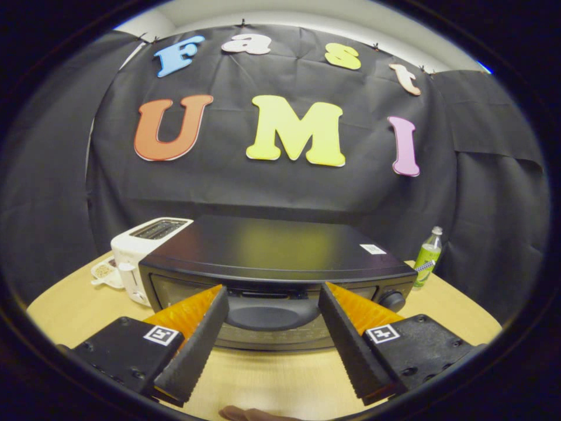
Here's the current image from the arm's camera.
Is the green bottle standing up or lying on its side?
The green bottle is standing upright.
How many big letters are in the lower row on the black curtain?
There are three big letters in the lower row.
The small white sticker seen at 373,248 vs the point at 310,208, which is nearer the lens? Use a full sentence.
Between the small white sticker seen at 373,248 and the point at 310,208, the one closer to the camera is the small white sticker seen at 373,248.
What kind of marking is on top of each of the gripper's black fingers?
Each one has a square black-and-white marker, like a simple printed code.
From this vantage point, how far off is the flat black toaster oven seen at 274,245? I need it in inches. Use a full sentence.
Along the camera's viewing axis, the flat black toaster oven seen at 274,245 is 9.7 inches out.
